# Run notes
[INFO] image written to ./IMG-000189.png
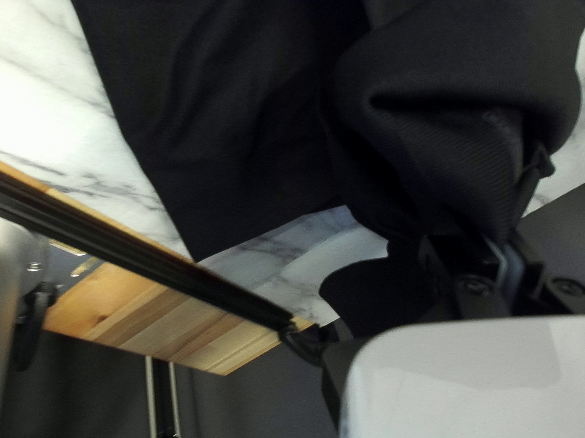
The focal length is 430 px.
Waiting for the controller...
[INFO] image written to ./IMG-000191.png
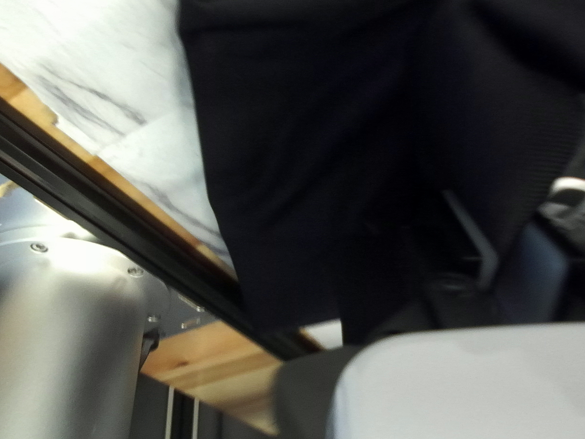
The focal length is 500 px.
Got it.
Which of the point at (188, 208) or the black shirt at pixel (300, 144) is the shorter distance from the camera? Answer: Looks like the black shirt at pixel (300, 144).
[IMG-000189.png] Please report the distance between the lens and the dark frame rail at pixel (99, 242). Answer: Roughly 33.1cm.
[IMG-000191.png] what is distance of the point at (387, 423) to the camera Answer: It's about 6.9cm away.
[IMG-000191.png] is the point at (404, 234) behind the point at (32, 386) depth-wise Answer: no
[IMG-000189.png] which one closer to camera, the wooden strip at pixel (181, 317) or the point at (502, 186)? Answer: The point at (502, 186) is in front.
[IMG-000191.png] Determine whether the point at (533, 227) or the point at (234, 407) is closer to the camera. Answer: The point at (533, 227) is nearer the lens.
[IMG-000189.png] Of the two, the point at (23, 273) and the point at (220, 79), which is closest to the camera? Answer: The point at (220, 79) sits closer.
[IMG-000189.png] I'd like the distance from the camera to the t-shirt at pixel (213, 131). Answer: 28.0cm or so.
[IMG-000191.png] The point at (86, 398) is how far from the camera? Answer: Somewhere near 24.4cm.
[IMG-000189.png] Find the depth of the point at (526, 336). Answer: Somewhere near 7.6cm.
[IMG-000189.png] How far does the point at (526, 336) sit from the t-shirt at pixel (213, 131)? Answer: Straight line: 23.7cm.
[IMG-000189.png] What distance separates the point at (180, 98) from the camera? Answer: Estimated at 25.9cm.
